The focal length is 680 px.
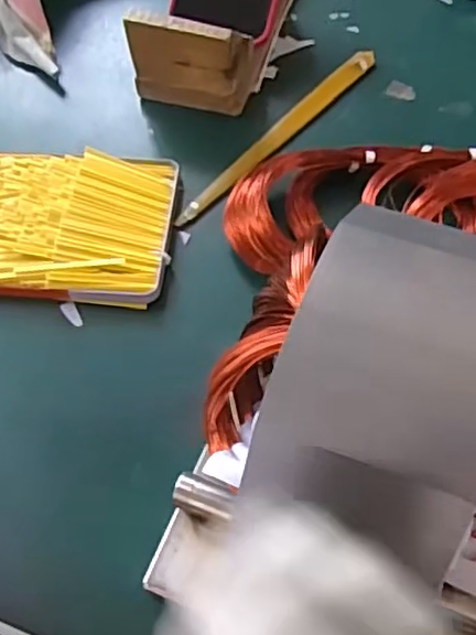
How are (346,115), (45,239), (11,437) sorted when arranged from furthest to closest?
(346,115) > (45,239) > (11,437)

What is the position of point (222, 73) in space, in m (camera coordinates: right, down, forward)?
(-0.011, -0.171, 0.500)

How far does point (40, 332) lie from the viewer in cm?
43.8

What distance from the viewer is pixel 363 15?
0.580 meters

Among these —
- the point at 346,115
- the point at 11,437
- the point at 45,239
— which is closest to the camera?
the point at 11,437

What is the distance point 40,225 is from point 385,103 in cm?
26.8

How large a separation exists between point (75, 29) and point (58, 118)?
3.75 inches

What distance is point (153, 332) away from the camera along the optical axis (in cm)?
44.3

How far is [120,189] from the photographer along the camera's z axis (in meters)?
0.480

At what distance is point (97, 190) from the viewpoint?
478mm

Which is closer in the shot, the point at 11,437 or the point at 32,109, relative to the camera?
the point at 11,437

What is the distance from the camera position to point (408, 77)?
53.6 cm

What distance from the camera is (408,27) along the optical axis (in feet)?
1.861

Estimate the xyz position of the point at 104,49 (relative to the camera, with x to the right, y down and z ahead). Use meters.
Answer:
(-0.108, -0.216, 0.578)

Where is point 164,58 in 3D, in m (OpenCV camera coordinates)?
(-0.052, -0.183, 0.507)

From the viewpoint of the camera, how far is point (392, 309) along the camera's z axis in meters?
0.218

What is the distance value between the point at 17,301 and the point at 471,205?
306mm

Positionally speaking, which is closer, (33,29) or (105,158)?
(105,158)

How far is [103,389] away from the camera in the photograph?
424 mm

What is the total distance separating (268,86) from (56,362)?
0.893 ft

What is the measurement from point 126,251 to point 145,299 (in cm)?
3.5

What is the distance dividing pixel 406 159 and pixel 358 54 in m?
0.123

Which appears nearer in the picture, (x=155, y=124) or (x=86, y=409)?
(x=86, y=409)
